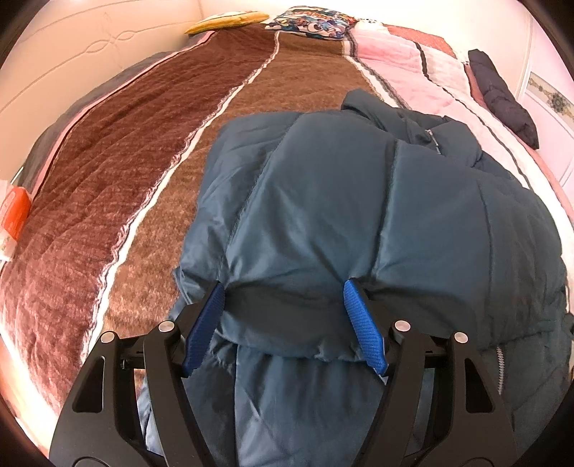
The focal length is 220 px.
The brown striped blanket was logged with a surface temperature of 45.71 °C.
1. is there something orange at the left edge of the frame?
Yes, there is.
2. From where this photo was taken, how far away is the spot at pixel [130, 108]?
32.7 cm
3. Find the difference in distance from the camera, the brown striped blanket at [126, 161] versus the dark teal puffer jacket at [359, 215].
12.6 cm
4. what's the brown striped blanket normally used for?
It's normally used to cover a bed and keep people warm.
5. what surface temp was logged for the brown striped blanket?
The logged surface temperature was 45.71 °C.
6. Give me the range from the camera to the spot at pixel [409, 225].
11.8 cm
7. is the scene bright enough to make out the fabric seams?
Yes, it's well lit and the seams show clearly.
